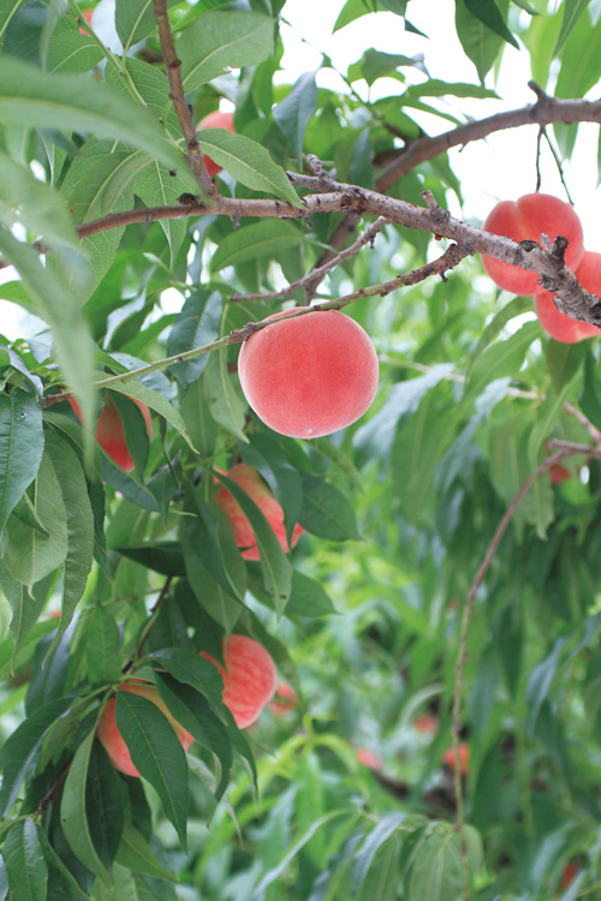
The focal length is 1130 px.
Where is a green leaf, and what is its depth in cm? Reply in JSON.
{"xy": [75, 527], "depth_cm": 66.4}
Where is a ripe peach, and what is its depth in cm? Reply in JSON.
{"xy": [309, 373], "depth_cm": 67.1}
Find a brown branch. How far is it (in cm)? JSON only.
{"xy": [322, 269], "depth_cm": 69.1}
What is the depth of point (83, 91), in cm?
44.3
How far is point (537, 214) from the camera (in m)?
0.793
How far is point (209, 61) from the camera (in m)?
0.622
